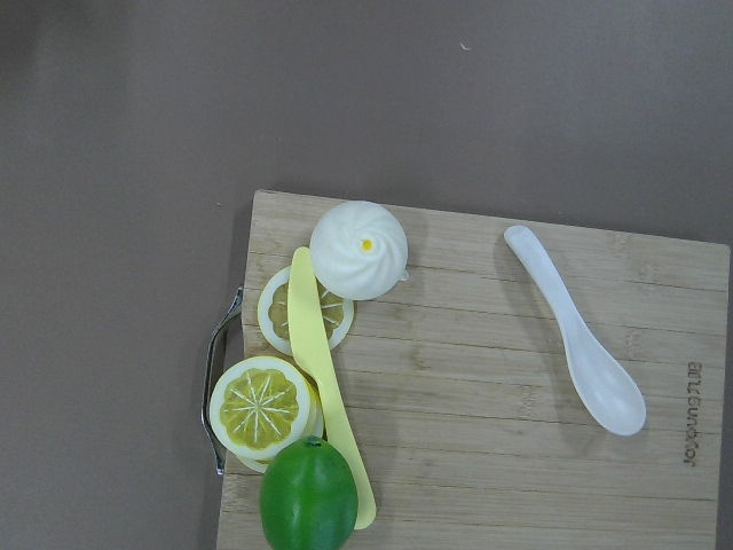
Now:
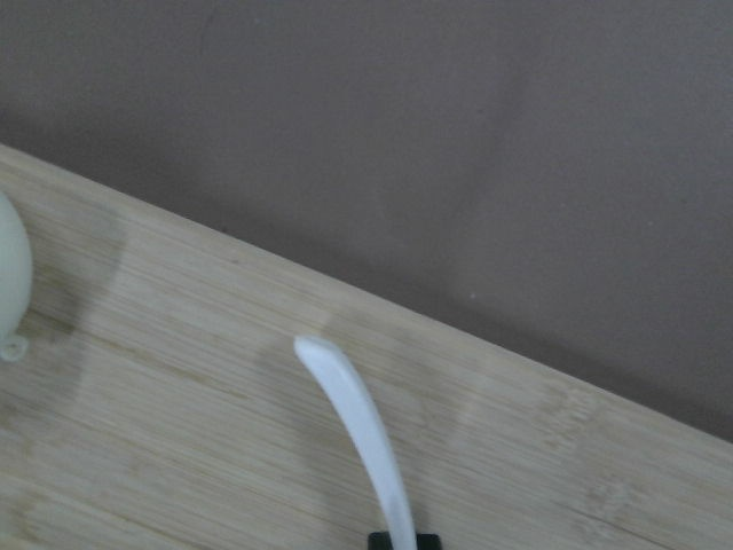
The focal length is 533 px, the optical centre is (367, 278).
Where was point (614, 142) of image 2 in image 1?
[695, 103]
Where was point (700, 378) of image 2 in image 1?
out of view
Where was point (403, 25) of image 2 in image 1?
[584, 75]
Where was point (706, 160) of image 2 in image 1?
out of view
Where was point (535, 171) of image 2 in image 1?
[665, 126]
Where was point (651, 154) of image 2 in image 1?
[713, 104]
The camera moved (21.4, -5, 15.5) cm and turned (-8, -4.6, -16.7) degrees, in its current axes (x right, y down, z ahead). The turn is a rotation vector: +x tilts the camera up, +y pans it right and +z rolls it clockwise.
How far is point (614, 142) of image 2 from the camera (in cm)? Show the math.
Match in image 1: (695, 103)
Lens distortion: small
With the camera's turn undone = (695, 103) rotated by (8, 4.6, 16.7) degrees = (827, 126)
Disparity in x = 827 - 614 = 213 px
Pixels from centre = 827 - 367 = 460 px
Depth = (focal length × move right - pixels from centre × move ahead) / disparity = (533 × 21.4 - 460 × 15.5) / 213 = (11406.2 - 7130) / 213 = 4276.2 / 213 = 20.1 cm
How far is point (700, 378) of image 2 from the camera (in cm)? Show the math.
Match in image 1: out of view, so can't triangulate
Depth by eye ≈ 20.6 cm
